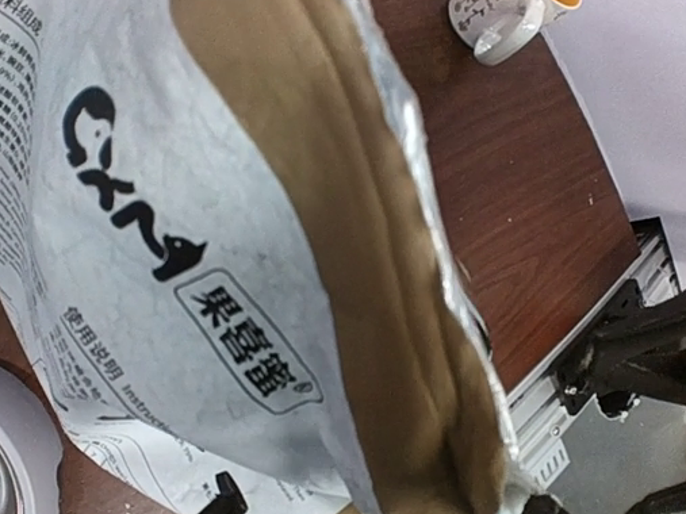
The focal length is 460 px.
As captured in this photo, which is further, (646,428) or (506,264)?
(646,428)

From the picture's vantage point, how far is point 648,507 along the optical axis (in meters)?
0.072

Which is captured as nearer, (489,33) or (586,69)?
(489,33)

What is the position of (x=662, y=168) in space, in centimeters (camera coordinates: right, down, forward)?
(41.9, -12.5, 49.4)

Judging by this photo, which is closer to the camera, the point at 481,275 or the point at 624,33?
the point at 481,275

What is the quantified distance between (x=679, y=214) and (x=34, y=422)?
0.730m

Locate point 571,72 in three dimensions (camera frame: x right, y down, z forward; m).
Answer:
(0.311, -0.262, 0.544)

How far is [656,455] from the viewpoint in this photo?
497 mm

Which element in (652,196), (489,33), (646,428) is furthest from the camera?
(652,196)

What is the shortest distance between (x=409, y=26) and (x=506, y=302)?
291 mm

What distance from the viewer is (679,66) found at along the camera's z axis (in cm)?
41.2

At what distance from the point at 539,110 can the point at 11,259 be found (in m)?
0.509

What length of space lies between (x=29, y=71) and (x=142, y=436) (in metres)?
0.128

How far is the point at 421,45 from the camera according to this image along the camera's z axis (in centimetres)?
41.8

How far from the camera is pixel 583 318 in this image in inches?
18.12

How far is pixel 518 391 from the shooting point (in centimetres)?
41.0

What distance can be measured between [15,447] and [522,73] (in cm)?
57.9

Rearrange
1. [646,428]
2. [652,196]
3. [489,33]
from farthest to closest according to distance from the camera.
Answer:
[652,196]
[646,428]
[489,33]

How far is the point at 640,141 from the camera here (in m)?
0.505

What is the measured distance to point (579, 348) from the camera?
0.438 m

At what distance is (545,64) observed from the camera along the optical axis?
0.492 metres

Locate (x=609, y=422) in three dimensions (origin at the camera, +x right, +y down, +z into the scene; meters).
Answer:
(0.320, 0.198, 0.459)

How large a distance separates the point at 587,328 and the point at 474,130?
252 mm
